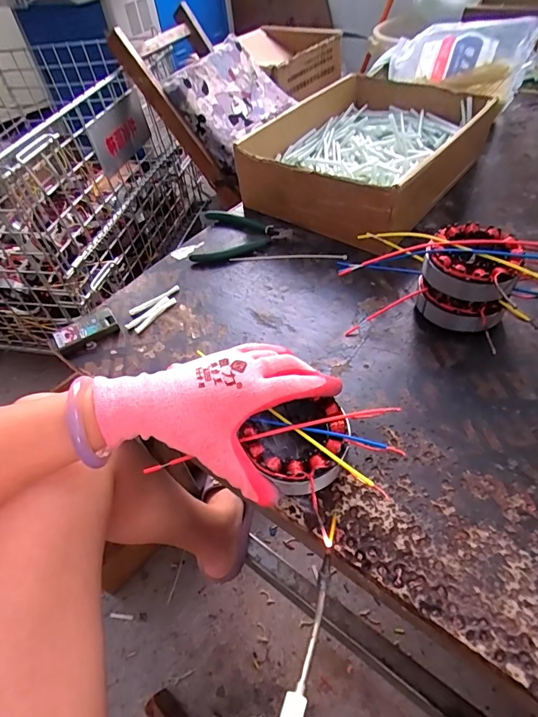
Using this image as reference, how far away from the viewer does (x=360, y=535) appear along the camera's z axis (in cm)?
30.7

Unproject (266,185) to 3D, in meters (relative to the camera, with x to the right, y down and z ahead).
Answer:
(-0.004, -0.234, 0.559)

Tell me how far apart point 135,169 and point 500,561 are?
130.8cm

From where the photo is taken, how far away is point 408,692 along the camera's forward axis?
0.560 meters

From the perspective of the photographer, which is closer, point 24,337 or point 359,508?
point 359,508

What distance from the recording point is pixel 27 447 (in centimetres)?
28.2

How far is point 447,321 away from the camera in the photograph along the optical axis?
0.416 meters

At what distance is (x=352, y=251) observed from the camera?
0.514 m

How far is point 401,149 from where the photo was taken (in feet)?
1.941

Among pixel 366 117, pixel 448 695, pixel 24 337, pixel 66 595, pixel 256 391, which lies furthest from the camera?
pixel 24 337

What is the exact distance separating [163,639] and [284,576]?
0.286m

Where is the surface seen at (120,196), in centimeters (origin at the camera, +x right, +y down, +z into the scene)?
(-38.4, -41.9, 106.8)

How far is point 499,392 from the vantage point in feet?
1.235

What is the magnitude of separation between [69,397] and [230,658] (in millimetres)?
665

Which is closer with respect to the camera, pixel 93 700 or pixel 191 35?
pixel 93 700

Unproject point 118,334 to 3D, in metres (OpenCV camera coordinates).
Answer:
(-0.169, -0.027, 0.464)

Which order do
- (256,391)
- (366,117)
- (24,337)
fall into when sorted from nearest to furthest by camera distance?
(256,391), (366,117), (24,337)

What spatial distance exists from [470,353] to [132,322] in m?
0.357

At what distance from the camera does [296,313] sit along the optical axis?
464 millimetres

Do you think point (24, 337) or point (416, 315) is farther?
point (24, 337)

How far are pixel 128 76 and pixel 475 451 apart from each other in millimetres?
1195

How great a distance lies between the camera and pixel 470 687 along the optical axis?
26.16 inches

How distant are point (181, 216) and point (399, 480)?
127.6cm
